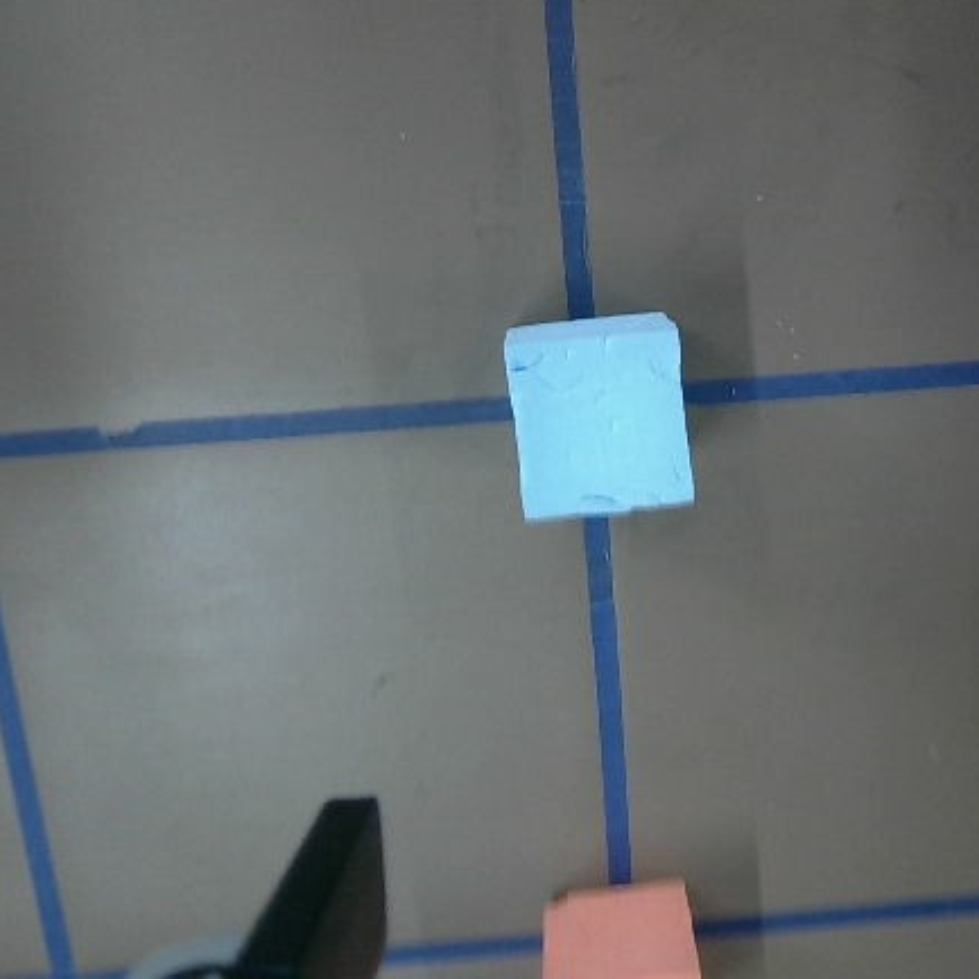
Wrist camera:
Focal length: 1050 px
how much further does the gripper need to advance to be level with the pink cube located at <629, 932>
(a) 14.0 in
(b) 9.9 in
(b) 9.9 in

